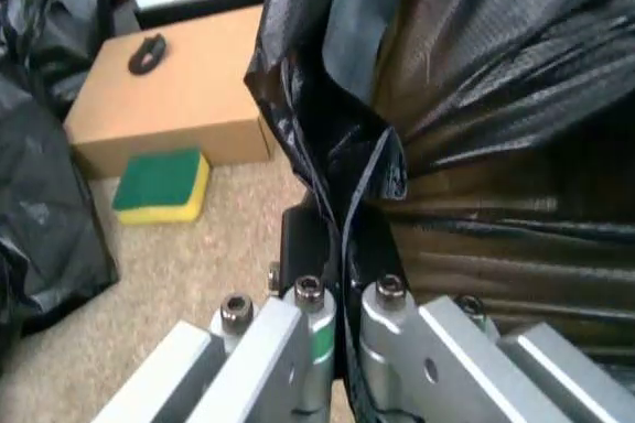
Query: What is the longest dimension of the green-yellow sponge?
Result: ~117 mm
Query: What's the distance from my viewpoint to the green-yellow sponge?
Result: ~433 mm
